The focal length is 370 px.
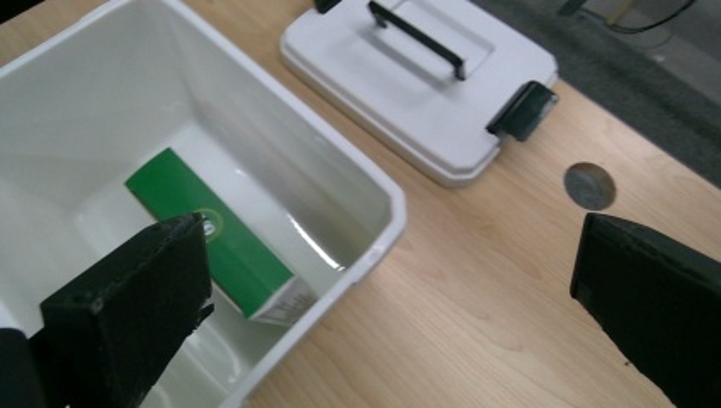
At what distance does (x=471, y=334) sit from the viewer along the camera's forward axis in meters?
0.290

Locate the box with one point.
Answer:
(210, 230)

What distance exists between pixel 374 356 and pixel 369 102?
213 mm

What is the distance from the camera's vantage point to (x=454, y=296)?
30.0cm

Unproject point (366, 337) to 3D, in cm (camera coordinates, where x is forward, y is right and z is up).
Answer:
(28.6, 0.5, -10.4)

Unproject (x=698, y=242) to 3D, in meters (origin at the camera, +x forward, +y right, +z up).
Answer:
(0.326, 0.300, -0.034)

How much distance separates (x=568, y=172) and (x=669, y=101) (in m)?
1.134

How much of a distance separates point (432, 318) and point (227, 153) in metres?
0.229

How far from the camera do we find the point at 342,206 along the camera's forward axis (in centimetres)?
26.0

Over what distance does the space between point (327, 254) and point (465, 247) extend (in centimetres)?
11.7

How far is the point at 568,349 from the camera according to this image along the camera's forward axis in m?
0.289

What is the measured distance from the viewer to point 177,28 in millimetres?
257

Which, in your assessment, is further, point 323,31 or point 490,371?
point 323,31

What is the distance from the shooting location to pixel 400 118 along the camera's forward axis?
326 mm

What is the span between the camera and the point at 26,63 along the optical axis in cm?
22.8

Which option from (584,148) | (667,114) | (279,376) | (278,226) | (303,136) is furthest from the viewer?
(667,114)

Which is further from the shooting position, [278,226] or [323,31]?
[323,31]

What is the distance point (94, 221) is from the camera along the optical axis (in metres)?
0.310
